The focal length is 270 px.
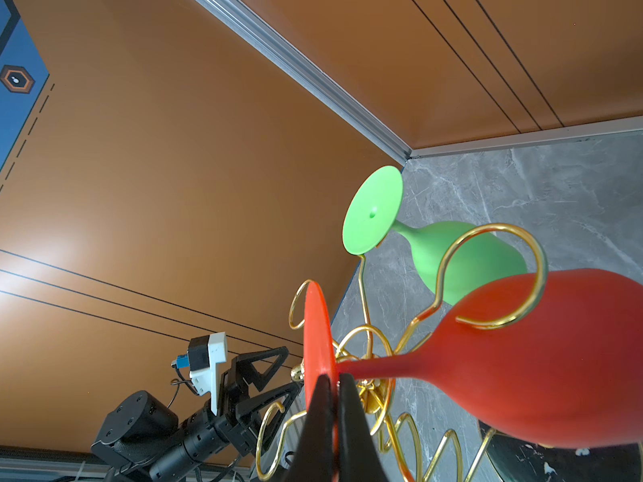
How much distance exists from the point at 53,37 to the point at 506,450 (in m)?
0.95

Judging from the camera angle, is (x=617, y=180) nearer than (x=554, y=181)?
Yes

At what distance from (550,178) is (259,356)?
53.3 cm

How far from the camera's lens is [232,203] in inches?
26.88

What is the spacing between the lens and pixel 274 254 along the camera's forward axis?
743mm

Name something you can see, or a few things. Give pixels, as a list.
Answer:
- red bowl (564, 358)

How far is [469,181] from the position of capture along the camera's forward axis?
0.54 m

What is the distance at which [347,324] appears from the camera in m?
0.71

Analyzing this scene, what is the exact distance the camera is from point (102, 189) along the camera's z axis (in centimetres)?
58.9

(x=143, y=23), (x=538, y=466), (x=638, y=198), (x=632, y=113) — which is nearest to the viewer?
(x=538, y=466)

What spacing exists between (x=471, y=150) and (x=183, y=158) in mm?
646

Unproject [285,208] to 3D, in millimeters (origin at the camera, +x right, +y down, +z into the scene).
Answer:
(-96, -83, 732)

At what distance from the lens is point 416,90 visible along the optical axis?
1.811 ft

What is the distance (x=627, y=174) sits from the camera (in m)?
0.33

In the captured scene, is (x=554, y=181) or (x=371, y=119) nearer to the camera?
(x=554, y=181)

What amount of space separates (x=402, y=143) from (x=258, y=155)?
1.364ft

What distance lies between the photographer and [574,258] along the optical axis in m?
0.34

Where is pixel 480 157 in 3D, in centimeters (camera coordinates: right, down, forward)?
(33.0, -16.3, 54.1)
